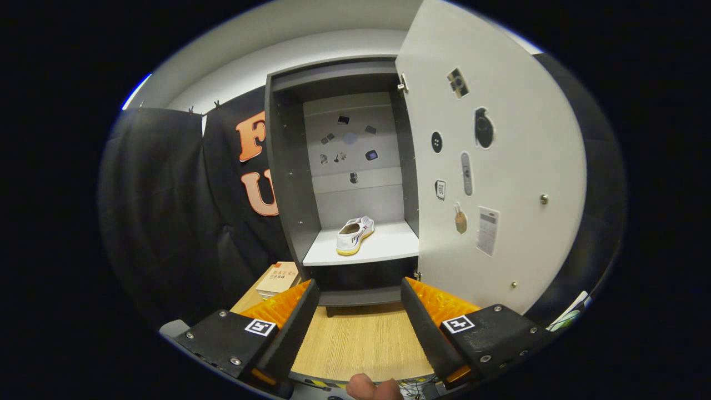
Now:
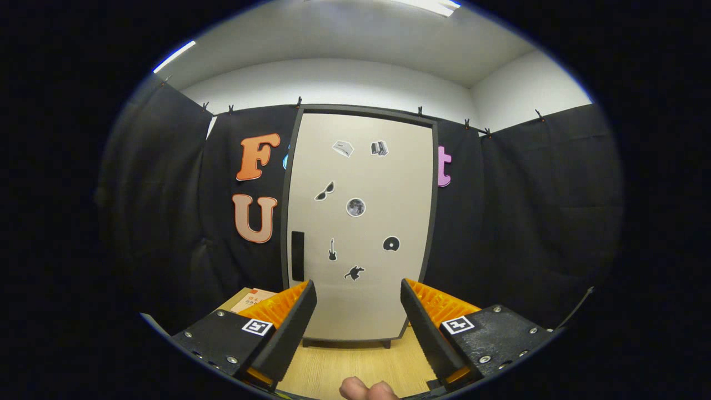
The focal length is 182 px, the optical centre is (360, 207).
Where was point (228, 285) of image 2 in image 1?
[256, 267]
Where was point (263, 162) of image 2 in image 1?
[261, 138]
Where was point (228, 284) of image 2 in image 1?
[256, 265]
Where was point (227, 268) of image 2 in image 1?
[253, 249]
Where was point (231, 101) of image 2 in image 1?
[216, 98]
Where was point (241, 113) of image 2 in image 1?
[228, 104]
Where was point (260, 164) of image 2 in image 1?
[259, 140]
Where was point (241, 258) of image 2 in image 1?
[263, 235]
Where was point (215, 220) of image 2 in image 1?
[230, 205]
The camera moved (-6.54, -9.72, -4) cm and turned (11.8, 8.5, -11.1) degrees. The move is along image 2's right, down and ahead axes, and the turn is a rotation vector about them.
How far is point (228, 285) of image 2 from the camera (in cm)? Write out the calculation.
Same point in image 1: (256, 267)
Lens distortion: too large to triangulate
Depth by eye ≈ 86.1 cm
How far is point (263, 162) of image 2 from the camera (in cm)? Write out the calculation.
Same point in image 1: (261, 138)
Lens distortion: too large to triangulate
Depth by eye ≈ 90.8 cm
